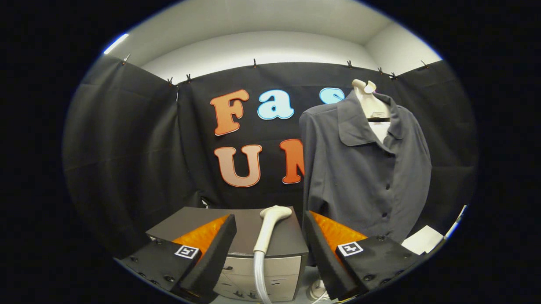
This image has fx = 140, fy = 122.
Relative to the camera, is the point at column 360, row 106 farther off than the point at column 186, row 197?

No.

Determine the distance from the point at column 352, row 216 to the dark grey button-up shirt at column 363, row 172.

~124 millimetres.

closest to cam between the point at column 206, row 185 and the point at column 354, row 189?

The point at column 354, row 189.

